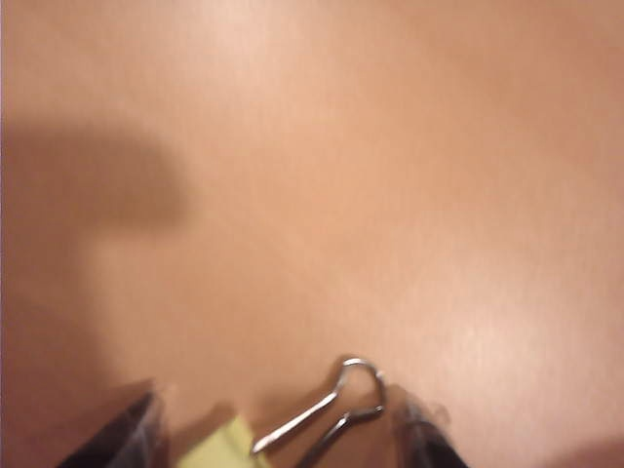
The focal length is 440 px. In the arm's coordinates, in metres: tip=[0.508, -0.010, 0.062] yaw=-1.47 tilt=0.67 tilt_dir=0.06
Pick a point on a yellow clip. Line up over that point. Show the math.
Yellow clip: pixel (225, 450)
Spot straight below the gripper: (279, 402)
Gap right in the image: about -0.011 m
Gap up in the image: about -0.010 m
Image right, in the arm's axes = (cos(yaw), sin(yaw)) = (cos(-1.47), sin(-1.47)) = (0.101, -0.995)
Image up, in the arm's axes = (-sin(yaw), cos(yaw)) = (0.995, 0.101)
Move = gap right * image right + gap up * image up = -0.011 * (0.101, -0.995) + (-0.010) * (0.995, 0.101) = (-0.011, 0.010) m
New position = tip + move = (0.508, -0.010) + (-0.011, 0.010) = (0.497, 0.000) m
Distance to move = sqrt((-0.011)^2 + 0.010^2) = 0.015 m
Lined up to begin with (within 0.02 m)? 0.015 < 0.02, so yes
